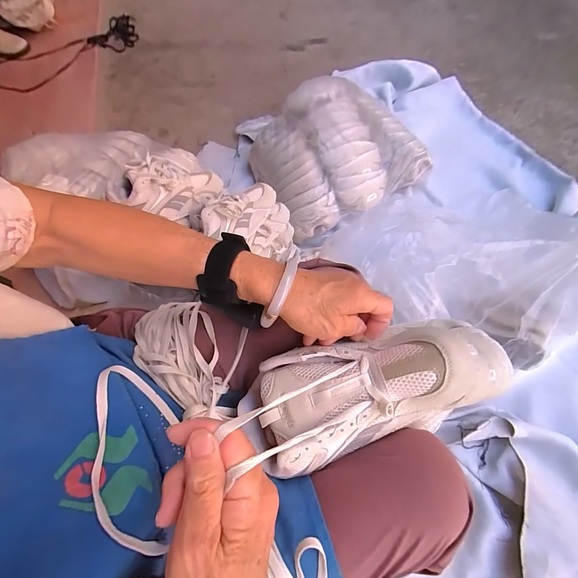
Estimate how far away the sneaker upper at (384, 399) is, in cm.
28.7
